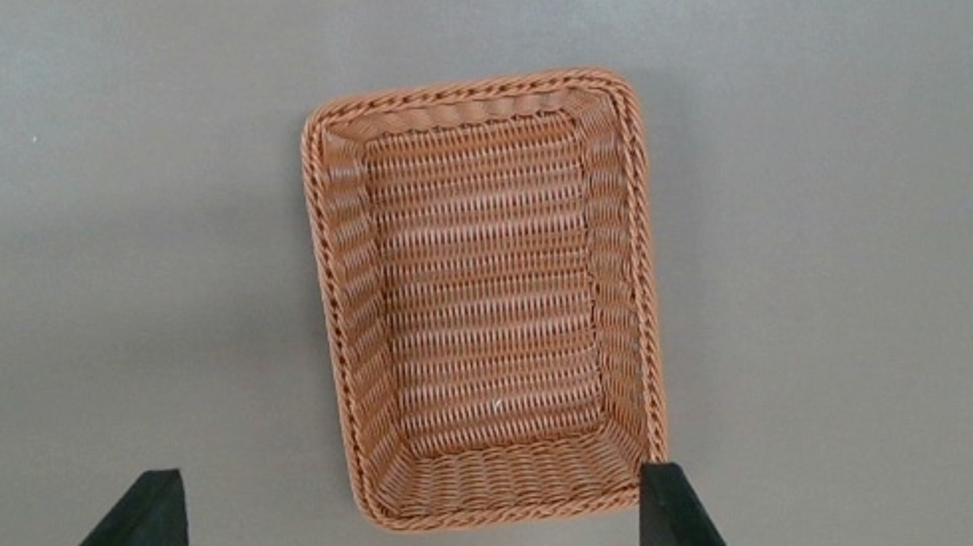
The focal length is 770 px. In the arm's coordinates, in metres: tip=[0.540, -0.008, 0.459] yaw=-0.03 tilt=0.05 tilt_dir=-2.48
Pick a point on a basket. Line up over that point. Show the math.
Basket: pixel (481, 225)
Going straight down, the gripper lands at: (468, 194)
Offset right in the picture ≈ 0.010 m
Offset up in the picture ≈ -0.023 m
Picture right, in the arm's axes = (cos(yaw), sin(yaw)) = (cos(-0.03), sin(-0.03)) = (1.000, -0.030)
Picture up, in the arm's axes = (-sin(yaw), cos(yaw)) = (0.030, 1.000)
Move = offset right · picture right + offset up · picture up = 0.010 · (1.000, -0.030) + (-0.023) · (0.030, 1.000) = (0.009, -0.023) m
Goal = tip + move = (0.540, -0.008) + (0.009, -0.023) = (0.549, -0.031) m
Length of the move = √(0.009² + (-0.023)²) = 0.025 m
Lined up already (within 0.02 m)? 0.025 ≥ 0.02, so no
